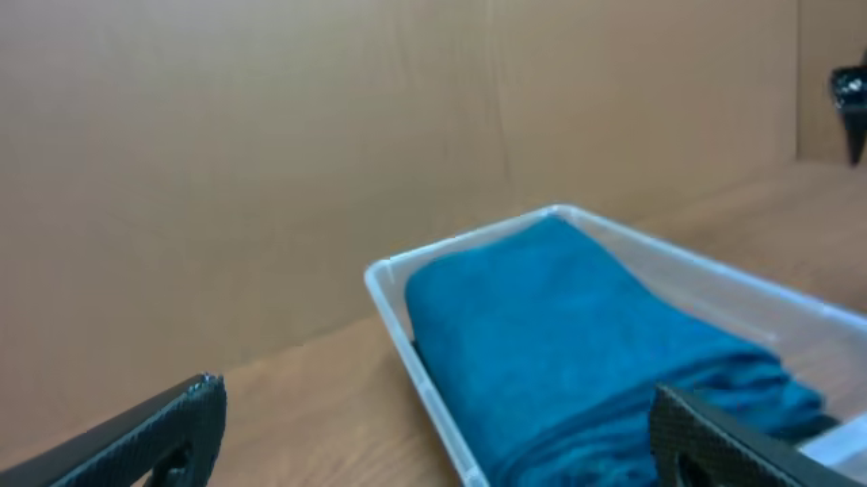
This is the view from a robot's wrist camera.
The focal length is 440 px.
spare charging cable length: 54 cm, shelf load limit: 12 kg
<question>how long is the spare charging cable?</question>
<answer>The spare charging cable is 54 cm long.</answer>
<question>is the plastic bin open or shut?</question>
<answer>Open, no lid on</answer>
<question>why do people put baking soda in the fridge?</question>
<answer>It helps absorb bad smells.</answer>
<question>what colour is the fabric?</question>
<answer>The fabric is blue.</answer>
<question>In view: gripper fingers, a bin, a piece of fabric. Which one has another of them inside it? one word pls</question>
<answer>Bin</answer>
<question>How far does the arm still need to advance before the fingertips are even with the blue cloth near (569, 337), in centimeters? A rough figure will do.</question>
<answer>20 cm</answer>
